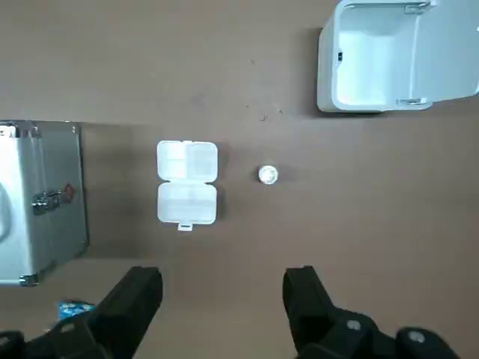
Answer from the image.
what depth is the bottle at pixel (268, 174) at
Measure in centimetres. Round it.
It's about 51 centimetres away.
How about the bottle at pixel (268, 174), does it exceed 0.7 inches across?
Yes.
